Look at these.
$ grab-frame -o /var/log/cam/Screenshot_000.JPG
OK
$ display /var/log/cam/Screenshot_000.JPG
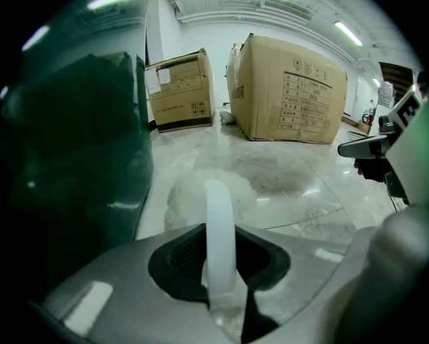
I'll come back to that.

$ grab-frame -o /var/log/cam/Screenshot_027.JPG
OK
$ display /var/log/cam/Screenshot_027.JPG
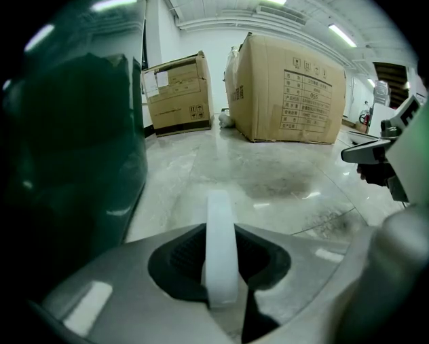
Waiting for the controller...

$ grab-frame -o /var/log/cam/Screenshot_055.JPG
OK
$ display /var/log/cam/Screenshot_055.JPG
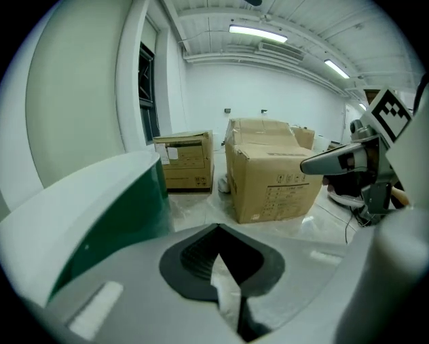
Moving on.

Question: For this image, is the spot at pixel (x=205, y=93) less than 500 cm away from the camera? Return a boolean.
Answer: True

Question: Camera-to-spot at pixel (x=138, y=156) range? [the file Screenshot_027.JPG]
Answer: 21.0 cm

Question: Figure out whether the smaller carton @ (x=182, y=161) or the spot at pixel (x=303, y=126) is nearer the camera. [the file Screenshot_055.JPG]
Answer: The smaller carton @ (x=182, y=161)

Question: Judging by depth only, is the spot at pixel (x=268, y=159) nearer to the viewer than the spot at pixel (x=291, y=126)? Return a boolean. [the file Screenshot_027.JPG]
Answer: True

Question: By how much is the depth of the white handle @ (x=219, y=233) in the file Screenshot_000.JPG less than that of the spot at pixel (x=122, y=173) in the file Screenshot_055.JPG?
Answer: 29.8 cm

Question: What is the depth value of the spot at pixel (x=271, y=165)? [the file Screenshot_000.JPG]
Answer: 30.5 cm

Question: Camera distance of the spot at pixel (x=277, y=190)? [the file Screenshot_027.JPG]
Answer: 19.8 cm

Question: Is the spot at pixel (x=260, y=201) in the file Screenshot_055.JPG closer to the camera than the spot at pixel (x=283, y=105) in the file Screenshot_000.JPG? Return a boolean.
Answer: False

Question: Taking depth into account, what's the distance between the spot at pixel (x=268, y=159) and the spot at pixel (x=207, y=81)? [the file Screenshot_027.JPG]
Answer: 63.6 cm

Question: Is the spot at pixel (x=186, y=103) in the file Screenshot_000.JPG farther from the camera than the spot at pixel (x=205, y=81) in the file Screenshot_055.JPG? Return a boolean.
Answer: False

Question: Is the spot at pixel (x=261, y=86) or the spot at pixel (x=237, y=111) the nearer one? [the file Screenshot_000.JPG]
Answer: The spot at pixel (x=261, y=86)

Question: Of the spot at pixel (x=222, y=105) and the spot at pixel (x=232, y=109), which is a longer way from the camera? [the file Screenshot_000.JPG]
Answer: The spot at pixel (x=222, y=105)

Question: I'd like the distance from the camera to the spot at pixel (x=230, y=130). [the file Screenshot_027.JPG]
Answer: 63.4 cm

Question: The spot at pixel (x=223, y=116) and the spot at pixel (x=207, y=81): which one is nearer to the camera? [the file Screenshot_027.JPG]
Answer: The spot at pixel (x=207, y=81)

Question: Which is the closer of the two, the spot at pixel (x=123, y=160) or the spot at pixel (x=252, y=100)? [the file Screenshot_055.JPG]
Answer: The spot at pixel (x=123, y=160)

